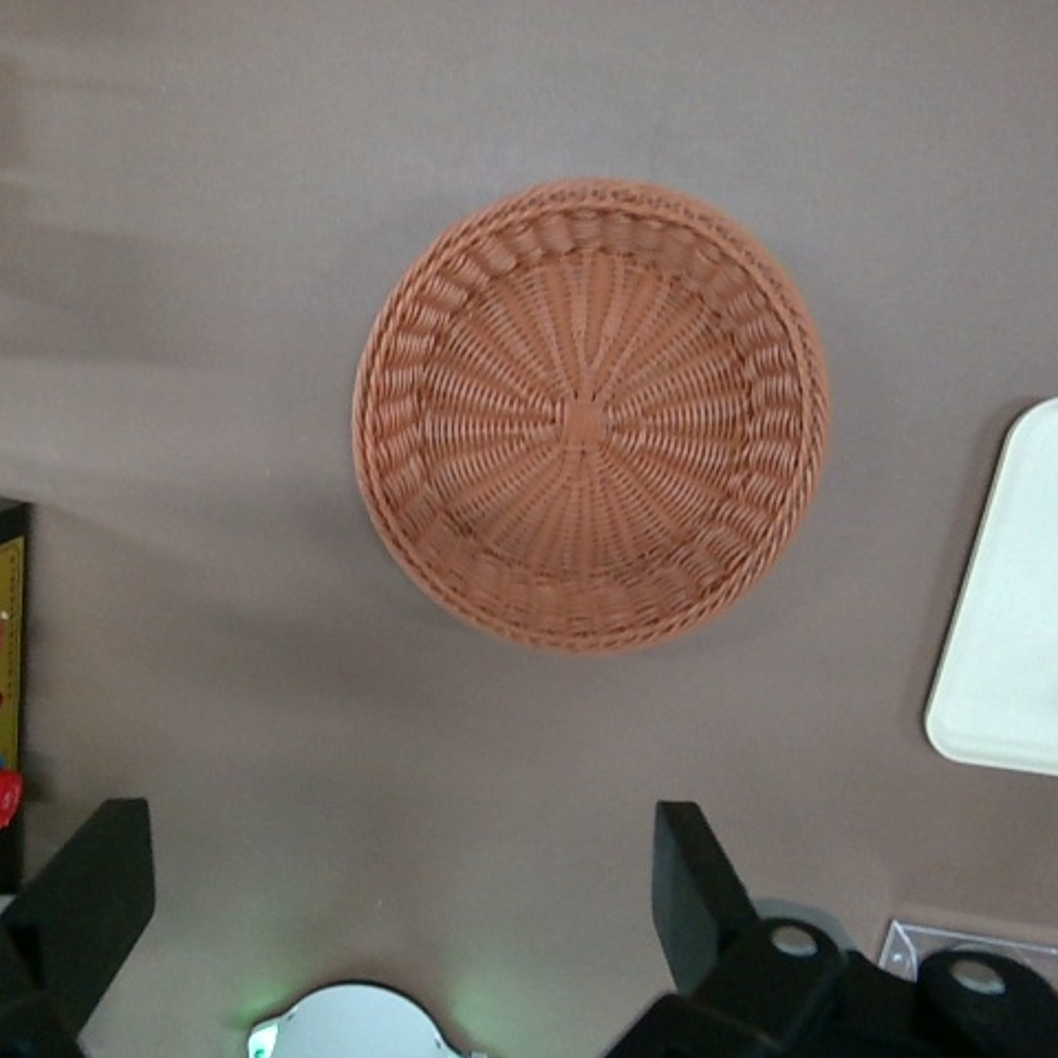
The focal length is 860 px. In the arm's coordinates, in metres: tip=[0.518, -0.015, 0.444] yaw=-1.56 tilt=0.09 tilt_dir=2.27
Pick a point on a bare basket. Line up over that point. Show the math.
Bare basket: at (591, 413)
Going straight down, the gripper lands at: (494, 478)
Error right in the picture ≈ 0.065 m
Error up in the picture ≈ 0.043 m
Picture right, in the arm's axes = (cos(yaw), sin(yaw)) = (cos(-1.56), sin(-1.56)) = (0.011, -1.000)
Picture up, in the arm's axes = (-sin(yaw), cos(yaw)) = (1.000, 0.011)
Move = error right × picture right + error up × picture up = 0.065 × (0.011, -1.000) + 0.043 × (1.000, 0.011) = (0.044, -0.065) m
New position = tip + move = (0.518, -0.015) + (0.044, -0.065) = (0.562, -0.080) m
Distance to move = √(0.044² + (-0.065)²) = 0.078 m
Lined up before the move (within 0.02 m)? 0.078 ≥ 0.02, so no
